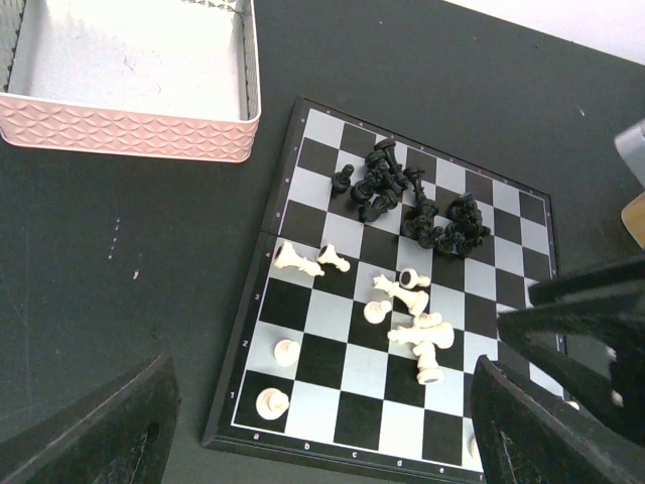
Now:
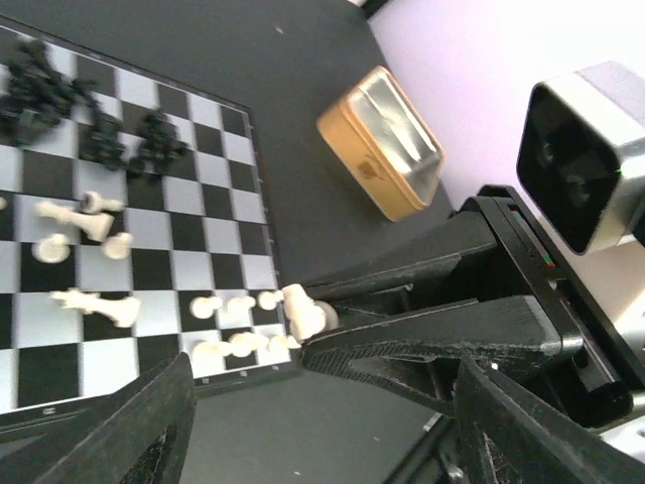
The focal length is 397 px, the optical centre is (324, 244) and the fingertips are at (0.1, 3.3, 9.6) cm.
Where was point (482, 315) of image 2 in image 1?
out of view
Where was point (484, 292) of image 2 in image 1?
out of view
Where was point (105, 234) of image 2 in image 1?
[420, 310]
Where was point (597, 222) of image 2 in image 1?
out of view
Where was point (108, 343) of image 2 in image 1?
[404, 407]
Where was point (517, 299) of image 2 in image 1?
out of view
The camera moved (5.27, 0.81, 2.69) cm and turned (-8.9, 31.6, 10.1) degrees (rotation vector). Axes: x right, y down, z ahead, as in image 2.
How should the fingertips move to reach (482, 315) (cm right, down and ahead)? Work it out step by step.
Same point in image 1: out of view, so can't triangulate
Depth by eye ~ 13.1 cm
Right of the camera = (x - centre x) * depth / focal length = (482 - 324) * 13.1 / 397 = 5.2 cm
Down from the camera = (y - centre y) * depth / focal length = (315 - 244) * 13.1 / 397 = 2.3 cm
Offset = (right, down, depth) - fingertips = (5.2, 2.3, 13.1) - (0.1, 3.3, 9.6) = (5.1, -1.0, 3.5) cm
Between the fingers? no
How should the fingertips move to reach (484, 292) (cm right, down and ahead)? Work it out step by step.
Same point in image 1: out of view, so can't triangulate
Depth by eye ~ 16.0 cm
Right of the camera = (x - centre x) * depth / focal length = (484 - 324) * 16.0 / 397 = 6.4 cm
Down from the camera = (y - centre y) * depth / focal length = (292 - 244) * 16.0 / 397 = 1.9 cm
Offset = (right, down, depth) - fingertips = (6.4, 1.9, 16.0) - (0.1, 3.3, 9.6) = (6.3, -1.4, 6.4) cm
Between the fingers? no
